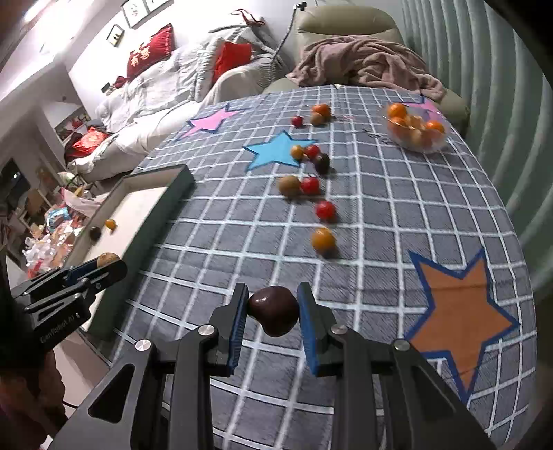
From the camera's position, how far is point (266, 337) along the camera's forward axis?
0.16 m

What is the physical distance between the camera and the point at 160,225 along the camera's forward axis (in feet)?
0.90

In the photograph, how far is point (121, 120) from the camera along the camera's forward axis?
68.21 inches

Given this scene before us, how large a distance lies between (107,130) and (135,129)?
123.5 centimetres

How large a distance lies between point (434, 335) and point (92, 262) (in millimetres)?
316

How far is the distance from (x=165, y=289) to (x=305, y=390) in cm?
17.7

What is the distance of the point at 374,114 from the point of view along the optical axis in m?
0.36

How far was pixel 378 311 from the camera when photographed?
0.15 meters

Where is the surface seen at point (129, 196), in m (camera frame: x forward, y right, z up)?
(0.376, -0.303, 0.087)

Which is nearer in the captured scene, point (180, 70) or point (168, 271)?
point (168, 271)

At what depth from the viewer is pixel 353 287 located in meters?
0.17

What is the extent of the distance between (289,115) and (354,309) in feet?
1.38

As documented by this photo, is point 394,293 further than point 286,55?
No

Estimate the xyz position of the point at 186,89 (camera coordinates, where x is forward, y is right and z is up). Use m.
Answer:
(1.350, -0.705, 1.223)

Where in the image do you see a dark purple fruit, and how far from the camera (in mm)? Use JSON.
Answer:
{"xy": [275, 310], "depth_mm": 103}

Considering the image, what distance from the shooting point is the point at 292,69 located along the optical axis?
119.4cm

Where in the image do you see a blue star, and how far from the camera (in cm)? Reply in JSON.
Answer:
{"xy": [277, 152], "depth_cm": 32.5}

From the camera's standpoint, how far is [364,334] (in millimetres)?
142

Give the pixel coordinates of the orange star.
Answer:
[456, 312]

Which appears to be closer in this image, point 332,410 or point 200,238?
point 332,410

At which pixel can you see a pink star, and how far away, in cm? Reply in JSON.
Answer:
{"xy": [211, 121], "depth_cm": 52.8}
